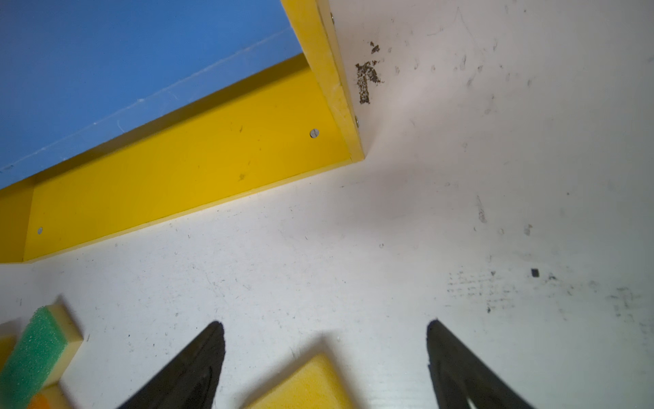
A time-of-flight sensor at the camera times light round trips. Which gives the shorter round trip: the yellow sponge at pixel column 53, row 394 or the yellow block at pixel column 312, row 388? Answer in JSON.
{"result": "the yellow block"}

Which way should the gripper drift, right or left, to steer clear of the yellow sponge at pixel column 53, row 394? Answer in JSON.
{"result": "right"}

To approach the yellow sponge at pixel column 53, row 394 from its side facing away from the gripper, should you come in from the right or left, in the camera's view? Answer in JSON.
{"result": "left"}

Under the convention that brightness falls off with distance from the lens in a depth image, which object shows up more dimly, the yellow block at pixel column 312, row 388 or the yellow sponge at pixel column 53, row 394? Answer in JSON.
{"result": "the yellow sponge"}

